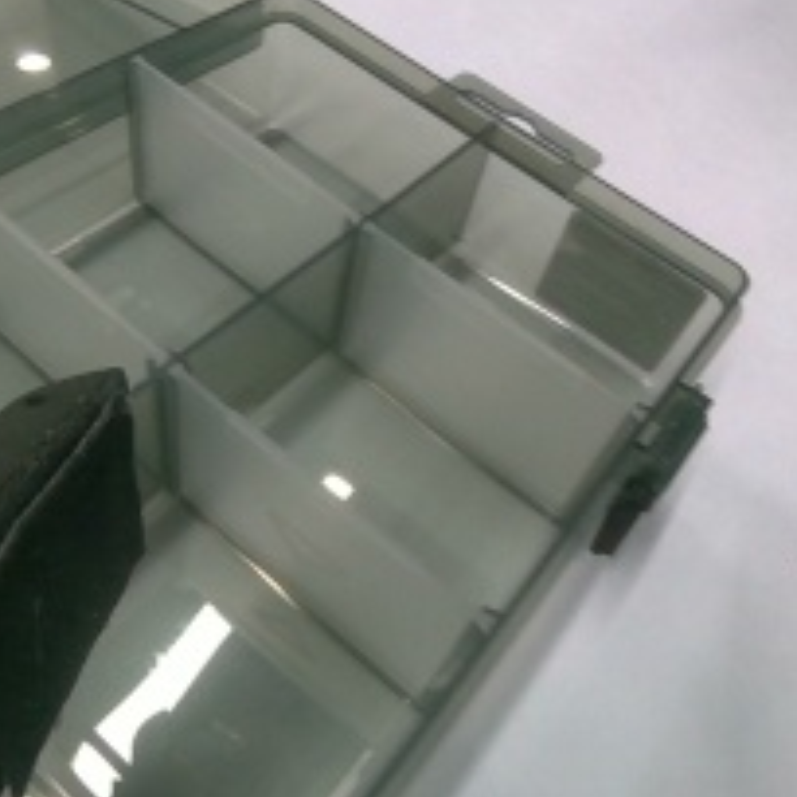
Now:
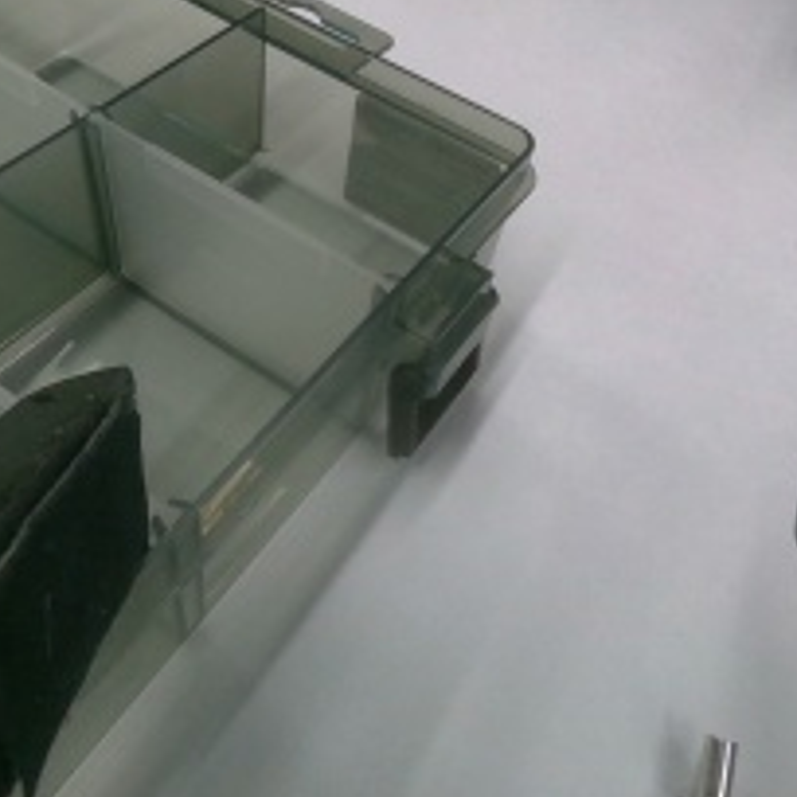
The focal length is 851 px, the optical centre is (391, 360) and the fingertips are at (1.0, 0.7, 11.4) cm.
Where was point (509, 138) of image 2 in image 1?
[725, 273]
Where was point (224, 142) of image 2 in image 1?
[439, 237]
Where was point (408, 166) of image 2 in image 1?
[610, 277]
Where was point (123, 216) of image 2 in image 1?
[364, 309]
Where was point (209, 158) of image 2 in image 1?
[427, 251]
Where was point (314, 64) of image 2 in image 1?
[534, 177]
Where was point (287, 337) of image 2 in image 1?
[503, 434]
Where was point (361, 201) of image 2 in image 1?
[553, 299]
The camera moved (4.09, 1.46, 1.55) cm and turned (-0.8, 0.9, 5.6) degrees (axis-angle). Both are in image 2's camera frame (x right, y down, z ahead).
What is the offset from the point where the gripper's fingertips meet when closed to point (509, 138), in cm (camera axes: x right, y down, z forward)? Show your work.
Match in image 1: (725, 273)
Lens distortion: small
With the camera's turn undone = (725, 273) rotated by (0.8, -0.9, -5.6) degrees = (700, 230)
Parallax in x = 700 - 509 = 191 px
Pixels from centre = 700 - 391 = 309 px
Depth = (focal length × move right - pixels from centre × move ahead) / parallax = (851 × 4.09 - 309 × 1.55) / 191 = (3480.59 - 478.95) / 191 = 3001.64 / 191 = 15.7 cm
Right of the camera = (x - centre x) × depth / focal length = (509 - 391) × 15.7 / 851 = 2.2 cm
Down from the camera = (y - centre y) × depth / focal length = (138 - 360) × 15.7 / 851 = -4.1 cm
Offset = (right, down, depth) - fingertips = (2.2, -4.1, 15.7) - (1.0, 0.7, 11.4) = (1.2, -4.8, 4.3) cm
Between the fingers? no
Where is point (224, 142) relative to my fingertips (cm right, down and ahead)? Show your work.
Match in image 1: (439, 237)
Lens distortion: small
With the camera's turn undone = (439, 237) rotated by (0.8, -0.9, -5.6) degrees = (413, 221)
Parallax in x = 413 - 224 = 189 px
Pixels from centre = 413 - 391 = 22 px
Depth = (focal length × move right - pixels from centre × move ahead) / parallax = (851 × 4.09 - 22 × 1.55) / 189 = (3480.59 - 34.1) / 189 = 3446.49 / 189 = 18.2 cm
Right of the camera = (x - centre x) × depth / focal length = (224 - 391) × 18.2 / 851 = -3.6 cm
Down from the camera = (y - centre y) × depth / focal length = (142 - 360) × 18.2 / 851 = -4.7 cm
Offset = (right, down, depth) - fingertips = (-3.6, -4.7, 18.2) - (1.0, 0.7, 11.4) = (-4.6, -5.4, 6.8) cm
Between the fingers? no
